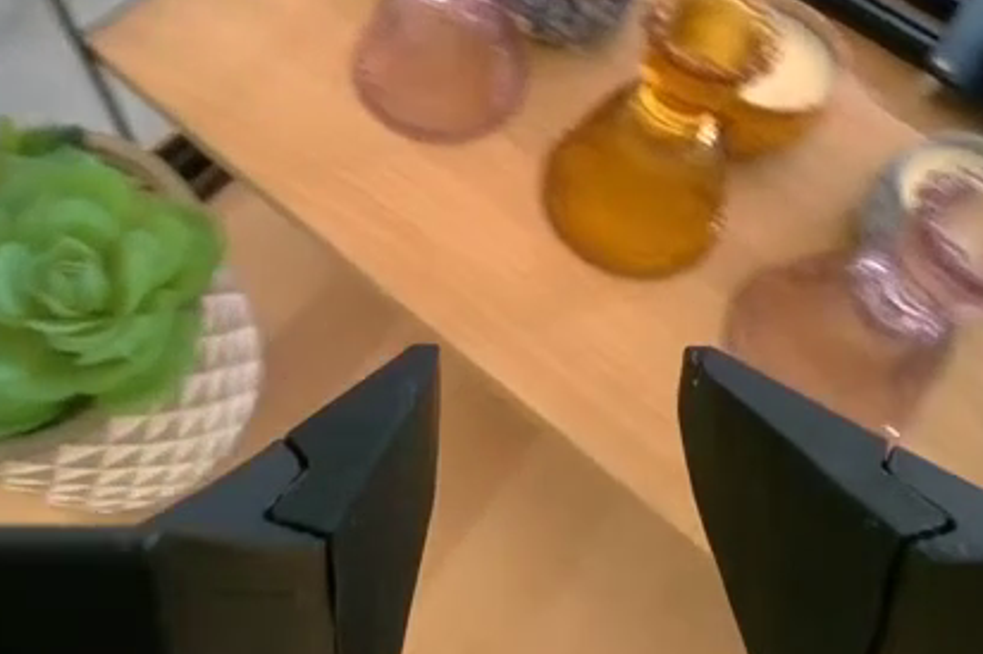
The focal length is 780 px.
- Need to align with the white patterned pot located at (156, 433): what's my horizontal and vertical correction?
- Shift 134 millimeters to the left and 110 millimeters down.
